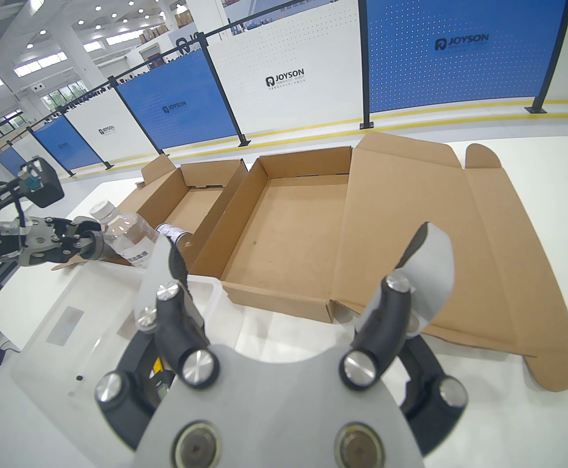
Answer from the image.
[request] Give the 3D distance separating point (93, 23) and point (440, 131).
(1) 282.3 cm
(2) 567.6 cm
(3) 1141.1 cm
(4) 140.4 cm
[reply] 2
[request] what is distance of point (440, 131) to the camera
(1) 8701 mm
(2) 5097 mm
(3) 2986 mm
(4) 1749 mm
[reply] 4
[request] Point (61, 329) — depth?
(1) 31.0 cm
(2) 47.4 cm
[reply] 1
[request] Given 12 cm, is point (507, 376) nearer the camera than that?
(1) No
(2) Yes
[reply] 1
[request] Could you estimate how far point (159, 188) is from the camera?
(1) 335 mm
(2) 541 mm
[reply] 2
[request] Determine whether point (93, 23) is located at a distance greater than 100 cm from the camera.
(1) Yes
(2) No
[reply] 1
